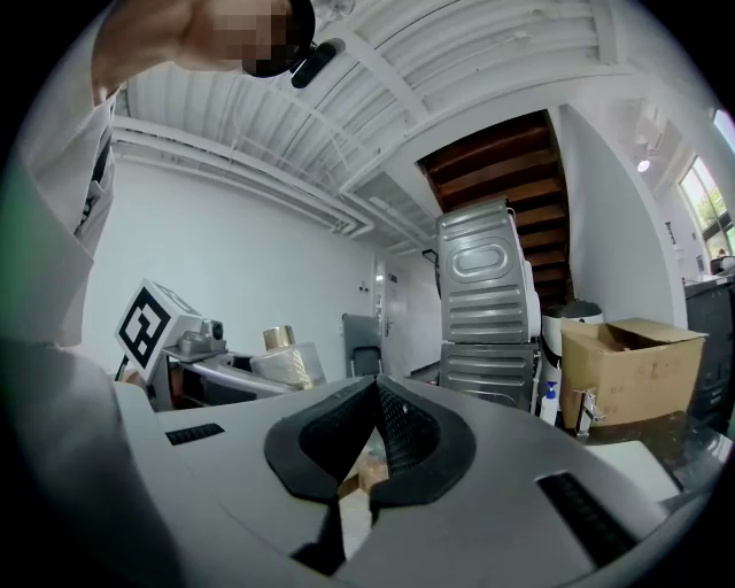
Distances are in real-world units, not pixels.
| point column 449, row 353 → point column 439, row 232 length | 76.1cm |
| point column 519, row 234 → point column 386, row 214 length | 157.4cm |
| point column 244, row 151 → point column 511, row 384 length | 283.0cm |
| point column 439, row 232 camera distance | 107.3cm |
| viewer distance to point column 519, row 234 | 152.4cm |
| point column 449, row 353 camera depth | 91.3cm |
